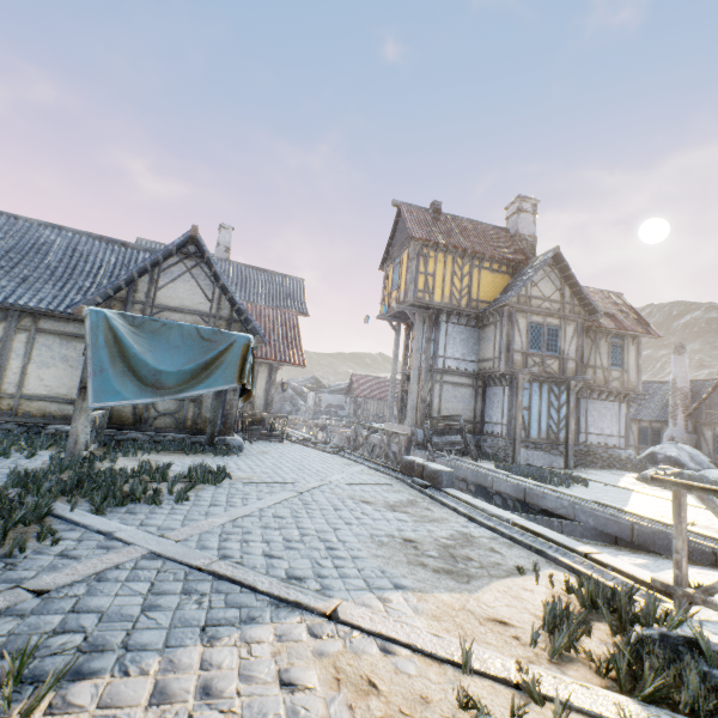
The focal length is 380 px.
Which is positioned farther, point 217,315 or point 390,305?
point 390,305

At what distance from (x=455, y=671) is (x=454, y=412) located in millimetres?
16672

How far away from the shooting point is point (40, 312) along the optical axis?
10.2 meters

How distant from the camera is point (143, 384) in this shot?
304 inches

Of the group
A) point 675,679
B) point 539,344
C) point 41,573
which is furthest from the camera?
point 539,344

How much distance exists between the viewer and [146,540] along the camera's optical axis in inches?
170

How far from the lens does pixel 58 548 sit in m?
3.96

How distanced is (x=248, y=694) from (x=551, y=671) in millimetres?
2100

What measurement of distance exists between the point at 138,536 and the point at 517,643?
4.00m

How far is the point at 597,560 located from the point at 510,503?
709 centimetres

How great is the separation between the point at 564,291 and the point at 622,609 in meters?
17.4

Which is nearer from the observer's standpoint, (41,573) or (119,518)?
(41,573)

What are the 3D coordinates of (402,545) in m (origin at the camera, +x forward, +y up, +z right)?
(5.19, -2.48, 0.59)

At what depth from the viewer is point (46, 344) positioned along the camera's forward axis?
10.3 m

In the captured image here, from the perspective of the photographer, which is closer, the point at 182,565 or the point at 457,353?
the point at 182,565

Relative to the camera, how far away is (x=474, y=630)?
10.9 ft

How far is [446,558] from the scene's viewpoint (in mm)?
4887

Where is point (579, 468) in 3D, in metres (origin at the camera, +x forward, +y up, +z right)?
(17.79, -5.02, 10.18)

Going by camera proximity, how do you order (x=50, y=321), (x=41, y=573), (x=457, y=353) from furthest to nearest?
(x=457, y=353) → (x=50, y=321) → (x=41, y=573)

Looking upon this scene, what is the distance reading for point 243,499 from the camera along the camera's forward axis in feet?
21.5

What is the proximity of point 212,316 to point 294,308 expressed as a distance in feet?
39.3

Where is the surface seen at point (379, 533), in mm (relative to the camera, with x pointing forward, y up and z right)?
(5580, -2501, 305)

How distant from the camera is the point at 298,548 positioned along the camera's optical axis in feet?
15.3
